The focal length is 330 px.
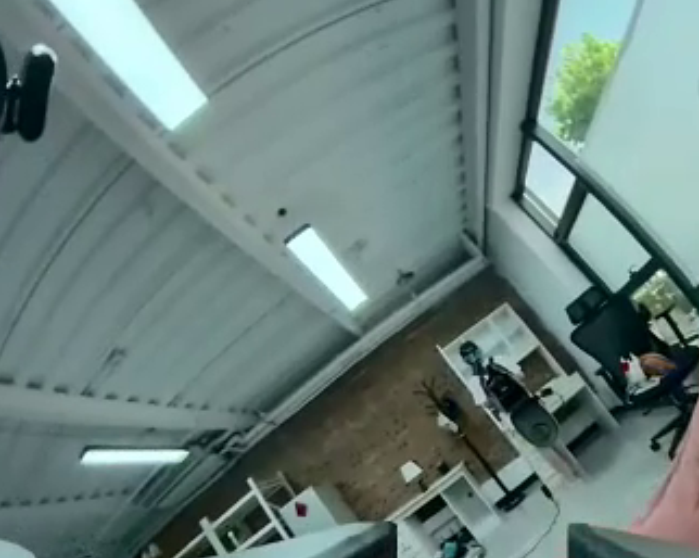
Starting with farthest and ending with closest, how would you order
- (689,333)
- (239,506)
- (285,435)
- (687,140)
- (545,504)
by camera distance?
(285,435) → (239,506) → (545,504) → (689,333) → (687,140)

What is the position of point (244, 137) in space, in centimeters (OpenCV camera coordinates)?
(-67.6, -87.6, 215.8)

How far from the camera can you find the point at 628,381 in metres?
1.50

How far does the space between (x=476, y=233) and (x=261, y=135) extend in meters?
2.89

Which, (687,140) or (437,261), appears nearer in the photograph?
(687,140)

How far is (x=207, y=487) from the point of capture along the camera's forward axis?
4.63 metres

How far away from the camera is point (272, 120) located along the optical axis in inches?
85.29

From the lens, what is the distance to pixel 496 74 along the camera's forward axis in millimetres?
2197

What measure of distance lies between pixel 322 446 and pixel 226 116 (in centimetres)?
389.7

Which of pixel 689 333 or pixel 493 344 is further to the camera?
pixel 493 344

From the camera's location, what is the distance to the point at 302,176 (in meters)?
2.59

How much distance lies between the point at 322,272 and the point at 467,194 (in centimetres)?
192.0

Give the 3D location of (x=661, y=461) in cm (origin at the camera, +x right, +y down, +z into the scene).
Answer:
(202.1, 115.6, 128.5)

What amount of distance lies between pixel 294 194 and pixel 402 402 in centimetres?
284.5

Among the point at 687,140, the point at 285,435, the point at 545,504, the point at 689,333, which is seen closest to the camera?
the point at 687,140

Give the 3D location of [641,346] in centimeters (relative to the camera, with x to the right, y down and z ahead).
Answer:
(200.1, 37.8, 165.7)

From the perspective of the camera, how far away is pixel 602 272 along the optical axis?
2.61 m

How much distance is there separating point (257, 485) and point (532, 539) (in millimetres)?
3319

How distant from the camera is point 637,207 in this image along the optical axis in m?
1.88

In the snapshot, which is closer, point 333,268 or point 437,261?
point 333,268

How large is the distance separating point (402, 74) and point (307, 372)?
376.0 centimetres

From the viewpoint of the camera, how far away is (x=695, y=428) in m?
0.33

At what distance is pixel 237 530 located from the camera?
399.6 centimetres
